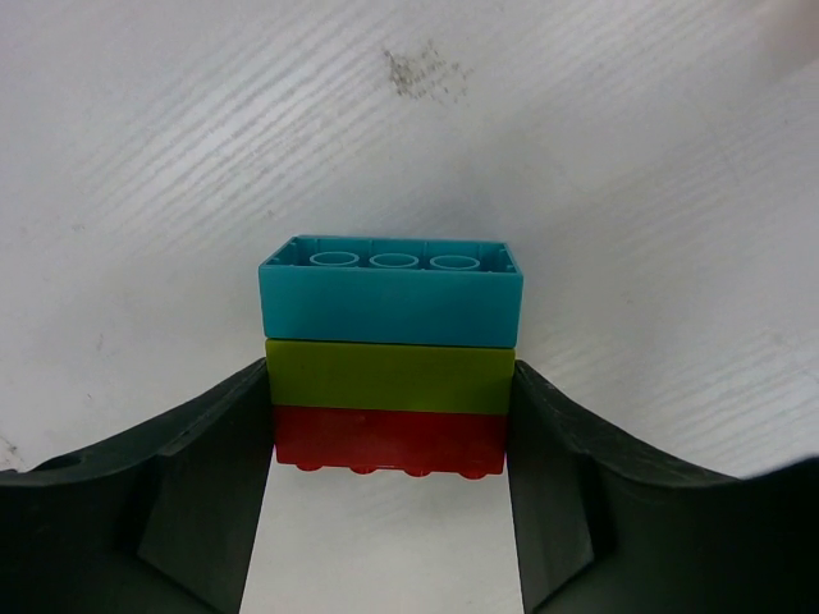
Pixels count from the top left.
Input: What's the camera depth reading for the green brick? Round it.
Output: 13 cm.
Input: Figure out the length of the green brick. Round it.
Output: 6 cm.
